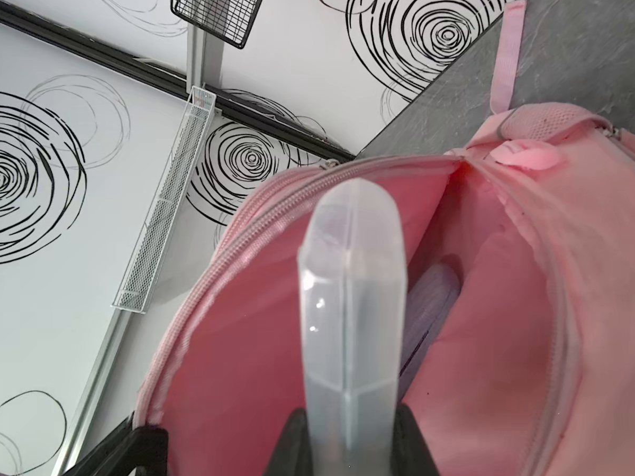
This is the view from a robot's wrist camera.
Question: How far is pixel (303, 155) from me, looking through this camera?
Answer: 941 millimetres

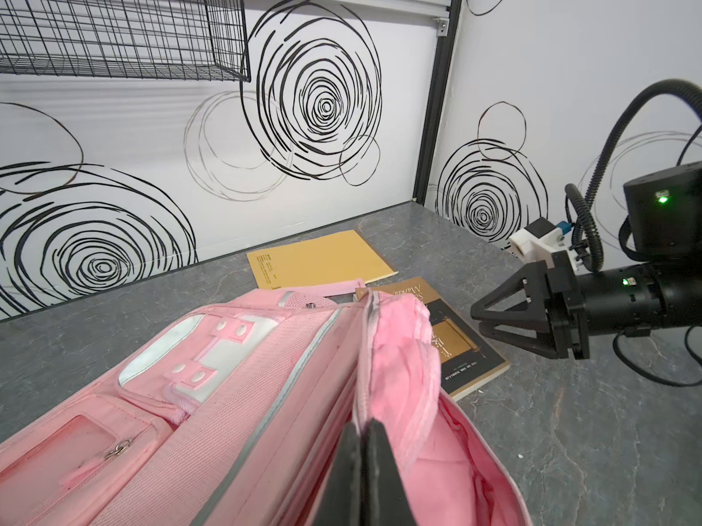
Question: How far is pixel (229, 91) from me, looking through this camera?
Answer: 530 millimetres

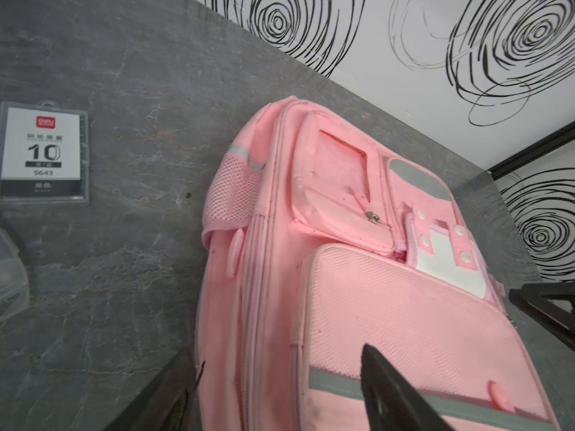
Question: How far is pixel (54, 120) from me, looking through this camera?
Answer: 205 millimetres

